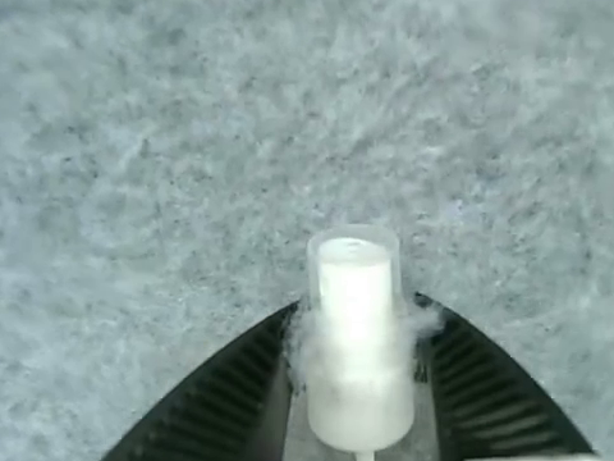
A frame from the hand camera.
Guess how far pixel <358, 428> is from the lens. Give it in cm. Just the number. 11.2
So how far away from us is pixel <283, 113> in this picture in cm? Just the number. 11.2
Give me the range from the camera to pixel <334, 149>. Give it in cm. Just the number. 11.4
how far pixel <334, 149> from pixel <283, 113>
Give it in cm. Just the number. 1.2
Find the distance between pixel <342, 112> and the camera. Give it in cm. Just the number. 11.1
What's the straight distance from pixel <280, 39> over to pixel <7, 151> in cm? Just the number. 6.0
